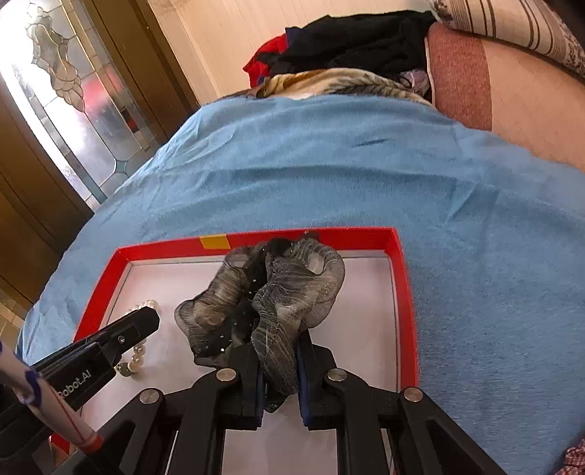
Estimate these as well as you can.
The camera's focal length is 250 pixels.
The surface at (74, 368) lies at roughly 0.06 metres from the camera.
The surface at (203, 138) lies at roughly 0.42 metres from the camera.
The surface at (289, 226) lies at roughly 0.22 metres from the camera.
The surface at (307, 100) lies at roughly 0.39 metres from the camera.
